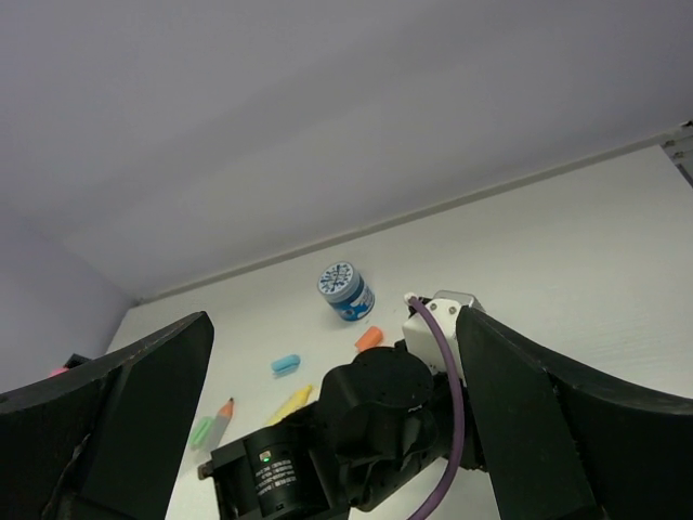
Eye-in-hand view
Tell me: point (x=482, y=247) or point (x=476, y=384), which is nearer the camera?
Point (x=476, y=384) is closer.
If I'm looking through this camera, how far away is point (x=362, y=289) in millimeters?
Roughly 631 millimeters.
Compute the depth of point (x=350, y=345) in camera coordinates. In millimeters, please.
629 millimeters, roughly.
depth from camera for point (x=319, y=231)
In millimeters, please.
Close to 844 millimeters.
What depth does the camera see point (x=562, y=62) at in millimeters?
Roughly 570 millimeters.
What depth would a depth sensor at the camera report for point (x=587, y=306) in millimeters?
497 millimeters from the camera.
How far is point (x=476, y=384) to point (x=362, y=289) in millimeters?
504 millimeters or so.
